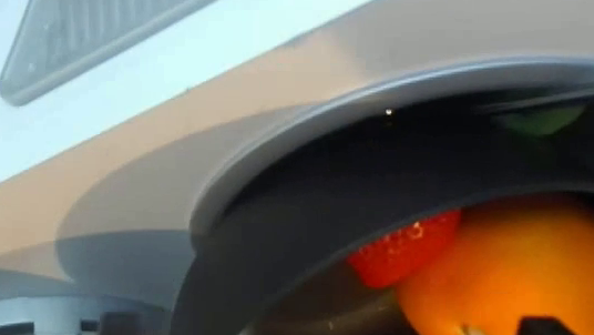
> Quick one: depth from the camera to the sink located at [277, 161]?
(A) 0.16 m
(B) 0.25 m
B
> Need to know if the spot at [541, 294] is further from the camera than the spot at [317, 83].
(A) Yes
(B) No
A
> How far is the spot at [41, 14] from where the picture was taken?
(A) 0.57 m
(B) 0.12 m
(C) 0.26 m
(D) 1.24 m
C
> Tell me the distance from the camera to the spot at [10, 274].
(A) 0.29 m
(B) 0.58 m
A
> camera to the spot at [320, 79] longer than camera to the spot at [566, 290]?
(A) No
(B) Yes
A
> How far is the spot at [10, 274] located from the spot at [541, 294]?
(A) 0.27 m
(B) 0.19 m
B
